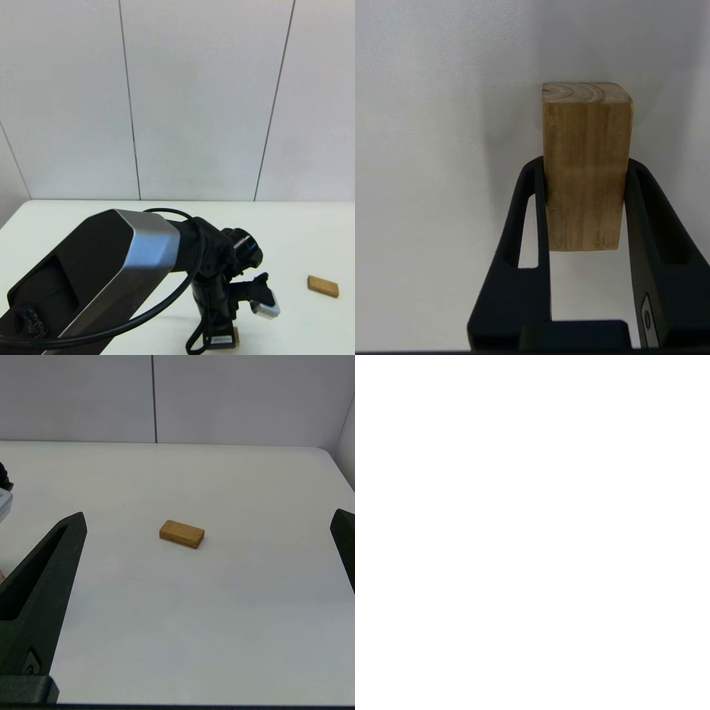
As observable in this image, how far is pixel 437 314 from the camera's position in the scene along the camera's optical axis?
179 mm

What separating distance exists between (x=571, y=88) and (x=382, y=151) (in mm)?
80

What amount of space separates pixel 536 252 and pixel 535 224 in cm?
1.8

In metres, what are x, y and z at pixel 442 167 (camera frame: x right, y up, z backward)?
(-0.037, 0.004, -0.137)

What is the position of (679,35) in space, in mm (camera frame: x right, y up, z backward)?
(53, 51, -110)

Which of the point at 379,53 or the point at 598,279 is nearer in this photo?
the point at 379,53

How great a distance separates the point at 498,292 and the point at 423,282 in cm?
11.1

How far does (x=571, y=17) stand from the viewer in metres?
0.109

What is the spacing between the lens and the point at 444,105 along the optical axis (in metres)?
0.125

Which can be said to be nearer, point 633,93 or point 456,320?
point 633,93

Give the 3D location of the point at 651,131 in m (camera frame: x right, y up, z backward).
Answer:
(0.049, 0.019, -0.127)

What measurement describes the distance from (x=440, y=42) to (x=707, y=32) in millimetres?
95

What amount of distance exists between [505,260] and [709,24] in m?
0.106

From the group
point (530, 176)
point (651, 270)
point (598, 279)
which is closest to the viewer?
point (651, 270)

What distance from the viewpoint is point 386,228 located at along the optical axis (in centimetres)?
15.2

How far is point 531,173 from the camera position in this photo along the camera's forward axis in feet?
0.362

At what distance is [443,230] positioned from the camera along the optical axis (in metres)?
0.152

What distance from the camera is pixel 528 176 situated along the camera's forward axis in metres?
0.110

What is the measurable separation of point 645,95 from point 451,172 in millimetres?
85

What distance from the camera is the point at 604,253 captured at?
0.156 metres

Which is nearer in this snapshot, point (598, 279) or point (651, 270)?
point (651, 270)

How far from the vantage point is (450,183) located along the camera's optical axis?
140 mm

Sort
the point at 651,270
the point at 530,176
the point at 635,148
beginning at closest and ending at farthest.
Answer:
1. the point at 651,270
2. the point at 530,176
3. the point at 635,148
